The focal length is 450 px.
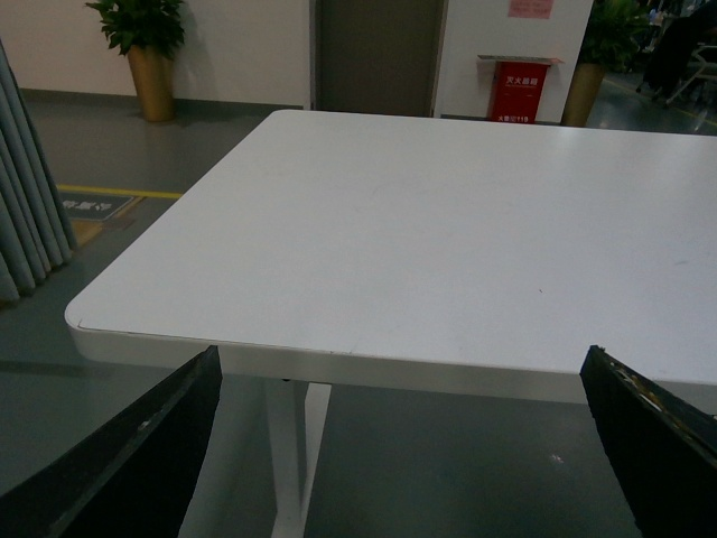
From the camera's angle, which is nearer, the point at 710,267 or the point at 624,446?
the point at 624,446

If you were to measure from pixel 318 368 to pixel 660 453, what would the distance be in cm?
20.6

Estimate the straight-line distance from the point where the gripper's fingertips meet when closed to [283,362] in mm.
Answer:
177

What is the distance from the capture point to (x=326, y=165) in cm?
55.0

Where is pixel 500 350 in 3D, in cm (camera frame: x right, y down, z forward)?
(8.5, 4.5, 26.8)

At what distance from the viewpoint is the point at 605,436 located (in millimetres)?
92

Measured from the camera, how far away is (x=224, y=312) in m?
0.290

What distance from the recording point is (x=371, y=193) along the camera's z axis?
480 mm

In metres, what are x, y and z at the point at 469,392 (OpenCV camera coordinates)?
(0.067, 0.070, 0.266)

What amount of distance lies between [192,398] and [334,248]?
289mm

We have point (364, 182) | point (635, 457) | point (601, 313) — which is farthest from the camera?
point (364, 182)

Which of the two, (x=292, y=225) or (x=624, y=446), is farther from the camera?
(x=292, y=225)

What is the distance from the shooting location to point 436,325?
0.941 feet

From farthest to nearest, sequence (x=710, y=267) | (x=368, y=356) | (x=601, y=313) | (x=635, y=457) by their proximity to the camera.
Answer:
(x=710, y=267) > (x=601, y=313) > (x=368, y=356) > (x=635, y=457)

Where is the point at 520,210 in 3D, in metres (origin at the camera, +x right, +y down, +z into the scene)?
(0.166, -0.067, 0.458)

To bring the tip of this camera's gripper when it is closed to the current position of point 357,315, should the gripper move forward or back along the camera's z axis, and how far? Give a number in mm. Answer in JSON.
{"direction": "forward", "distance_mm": 191}

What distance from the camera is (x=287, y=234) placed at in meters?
0.390

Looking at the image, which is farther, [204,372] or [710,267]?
[710,267]

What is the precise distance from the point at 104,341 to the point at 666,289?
397 mm

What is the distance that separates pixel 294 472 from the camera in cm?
55.4

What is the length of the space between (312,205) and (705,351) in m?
0.333

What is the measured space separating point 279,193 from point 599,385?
41.4 cm

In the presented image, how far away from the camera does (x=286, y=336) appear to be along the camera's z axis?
27.1 cm

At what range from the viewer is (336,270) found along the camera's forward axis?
341 millimetres

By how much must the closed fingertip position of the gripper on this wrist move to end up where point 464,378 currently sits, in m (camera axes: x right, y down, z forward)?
(0.053, 0.039, 0.159)

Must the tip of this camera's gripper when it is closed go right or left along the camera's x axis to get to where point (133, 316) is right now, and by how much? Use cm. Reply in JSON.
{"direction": "left", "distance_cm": 15.0}
